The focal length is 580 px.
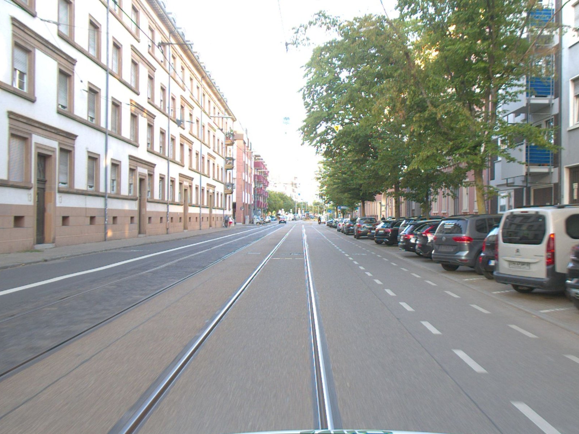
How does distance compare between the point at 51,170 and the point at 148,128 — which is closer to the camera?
the point at 51,170

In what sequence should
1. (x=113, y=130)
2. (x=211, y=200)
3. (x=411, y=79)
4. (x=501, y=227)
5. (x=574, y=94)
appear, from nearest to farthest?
1. (x=501, y=227)
2. (x=411, y=79)
3. (x=574, y=94)
4. (x=113, y=130)
5. (x=211, y=200)

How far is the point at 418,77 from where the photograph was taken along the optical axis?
19303 mm

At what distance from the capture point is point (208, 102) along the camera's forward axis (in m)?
63.9

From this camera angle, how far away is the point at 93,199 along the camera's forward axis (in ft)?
96.7

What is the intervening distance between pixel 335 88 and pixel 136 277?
24433mm

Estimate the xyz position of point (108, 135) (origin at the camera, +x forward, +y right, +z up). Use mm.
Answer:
(31389, -9566, 4119)

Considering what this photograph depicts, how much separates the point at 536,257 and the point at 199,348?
290 inches

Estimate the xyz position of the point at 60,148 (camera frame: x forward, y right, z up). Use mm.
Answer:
(25363, -9766, 2769)

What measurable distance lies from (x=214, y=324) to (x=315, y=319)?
153cm

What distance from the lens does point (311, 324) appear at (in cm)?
813

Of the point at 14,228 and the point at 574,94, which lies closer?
the point at 14,228

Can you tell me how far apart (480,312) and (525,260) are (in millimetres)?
2384

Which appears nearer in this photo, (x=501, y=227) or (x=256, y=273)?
(x=501, y=227)

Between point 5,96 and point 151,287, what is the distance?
40.7ft

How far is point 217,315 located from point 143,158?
31.1 meters

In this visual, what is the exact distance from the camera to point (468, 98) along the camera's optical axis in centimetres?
2022

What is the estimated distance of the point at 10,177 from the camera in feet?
69.4

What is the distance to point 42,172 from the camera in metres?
24.5

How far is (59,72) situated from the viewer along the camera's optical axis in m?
25.4

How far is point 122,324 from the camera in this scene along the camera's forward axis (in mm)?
8014

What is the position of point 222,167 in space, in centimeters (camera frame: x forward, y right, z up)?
(7600, -864, 608)

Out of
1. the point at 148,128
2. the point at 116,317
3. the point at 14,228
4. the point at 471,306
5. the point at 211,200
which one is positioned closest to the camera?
the point at 116,317
